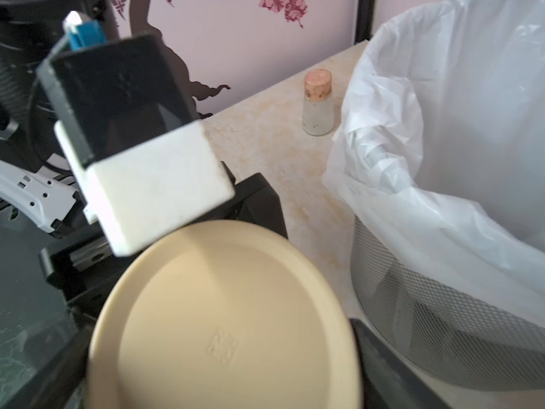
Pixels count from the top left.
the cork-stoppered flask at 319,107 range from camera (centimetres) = 53.2
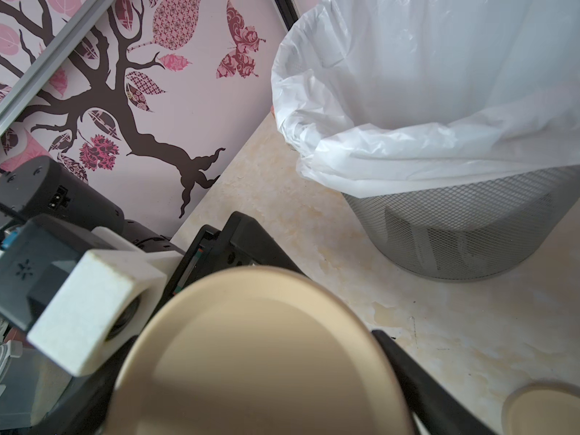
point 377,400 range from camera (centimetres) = 7.2
